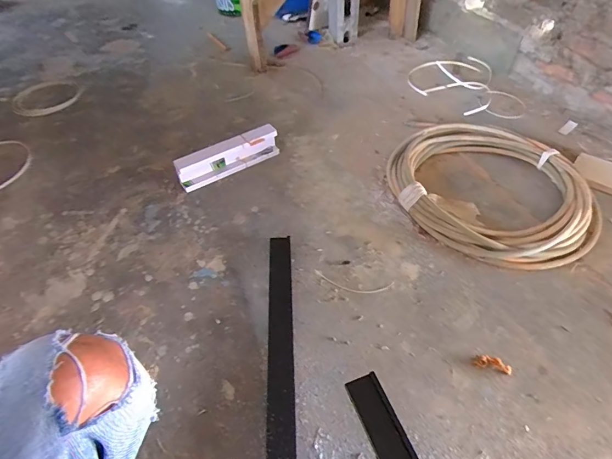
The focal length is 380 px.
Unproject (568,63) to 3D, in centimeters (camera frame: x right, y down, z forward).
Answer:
(74.1, -46.6, 108.1)

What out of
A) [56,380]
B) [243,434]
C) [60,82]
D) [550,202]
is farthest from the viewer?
[60,82]

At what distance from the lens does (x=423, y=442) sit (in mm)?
573

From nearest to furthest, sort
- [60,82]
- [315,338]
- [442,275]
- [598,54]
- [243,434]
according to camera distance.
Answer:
[243,434] → [315,338] → [442,275] → [598,54] → [60,82]

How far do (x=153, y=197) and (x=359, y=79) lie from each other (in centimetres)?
81.0

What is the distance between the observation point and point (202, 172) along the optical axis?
957 mm

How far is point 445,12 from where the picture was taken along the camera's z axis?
1366 mm

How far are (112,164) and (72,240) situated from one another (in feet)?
0.92

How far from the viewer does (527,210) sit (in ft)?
2.86

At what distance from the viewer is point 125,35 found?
61.99 inches

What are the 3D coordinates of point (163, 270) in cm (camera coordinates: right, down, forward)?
(-29.6, 8.6, 80.0)

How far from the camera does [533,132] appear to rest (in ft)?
3.52

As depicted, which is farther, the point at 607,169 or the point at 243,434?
the point at 607,169

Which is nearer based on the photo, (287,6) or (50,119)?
(50,119)

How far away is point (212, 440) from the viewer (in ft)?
1.93

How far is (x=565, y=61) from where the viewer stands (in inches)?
42.88

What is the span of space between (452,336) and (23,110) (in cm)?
146.8

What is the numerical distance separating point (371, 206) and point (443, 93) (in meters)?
0.55

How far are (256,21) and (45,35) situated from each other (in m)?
0.82

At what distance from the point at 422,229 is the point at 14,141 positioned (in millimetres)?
1170

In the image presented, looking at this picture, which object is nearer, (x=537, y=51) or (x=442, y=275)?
(x=442, y=275)

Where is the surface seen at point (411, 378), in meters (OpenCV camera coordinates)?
(0.177, 0.249, 0.642)

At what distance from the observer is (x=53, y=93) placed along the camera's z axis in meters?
1.28
